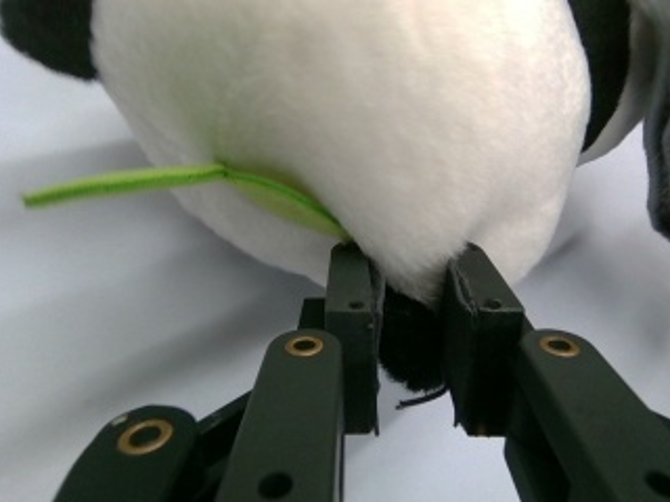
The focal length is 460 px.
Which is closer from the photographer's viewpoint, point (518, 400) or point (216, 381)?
point (518, 400)

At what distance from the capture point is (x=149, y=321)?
5.59 inches

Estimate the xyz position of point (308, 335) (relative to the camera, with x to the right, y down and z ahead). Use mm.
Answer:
(-4, 14, 74)

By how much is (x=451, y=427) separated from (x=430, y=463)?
0.016 m

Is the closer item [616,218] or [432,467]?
[432,467]

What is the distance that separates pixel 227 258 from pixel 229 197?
0.155ft

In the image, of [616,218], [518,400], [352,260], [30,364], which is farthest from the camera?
[616,218]

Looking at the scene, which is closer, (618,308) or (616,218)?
(618,308)

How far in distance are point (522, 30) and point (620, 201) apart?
0.244m

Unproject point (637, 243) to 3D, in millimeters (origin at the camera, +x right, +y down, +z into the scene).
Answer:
(197, -5, 282)

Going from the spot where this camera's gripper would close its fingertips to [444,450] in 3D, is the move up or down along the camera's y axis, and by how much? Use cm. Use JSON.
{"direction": "down", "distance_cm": 6.4}

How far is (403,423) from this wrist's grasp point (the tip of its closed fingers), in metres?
0.070

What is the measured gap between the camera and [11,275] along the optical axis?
0.133 meters

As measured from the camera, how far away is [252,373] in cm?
14.7

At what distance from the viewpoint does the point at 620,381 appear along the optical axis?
6.1 cm

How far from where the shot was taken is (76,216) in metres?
0.148

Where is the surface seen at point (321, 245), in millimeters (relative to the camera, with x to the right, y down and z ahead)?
(-3, -1, 117)

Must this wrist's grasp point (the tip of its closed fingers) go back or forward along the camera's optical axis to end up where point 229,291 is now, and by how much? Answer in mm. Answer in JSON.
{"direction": "forward", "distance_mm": 44}

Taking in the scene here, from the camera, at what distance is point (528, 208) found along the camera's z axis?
0.114 m

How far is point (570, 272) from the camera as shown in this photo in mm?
240

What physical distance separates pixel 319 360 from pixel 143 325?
9.1 centimetres

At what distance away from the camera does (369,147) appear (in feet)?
0.357

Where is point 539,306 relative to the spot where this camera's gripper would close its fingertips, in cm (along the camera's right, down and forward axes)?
(8.4, 2.0, 10.5)

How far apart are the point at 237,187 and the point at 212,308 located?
2.21 inches

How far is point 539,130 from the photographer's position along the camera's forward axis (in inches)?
4.67

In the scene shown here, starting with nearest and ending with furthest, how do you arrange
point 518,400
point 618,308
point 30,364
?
point 518,400 → point 30,364 → point 618,308

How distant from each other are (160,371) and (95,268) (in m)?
0.038
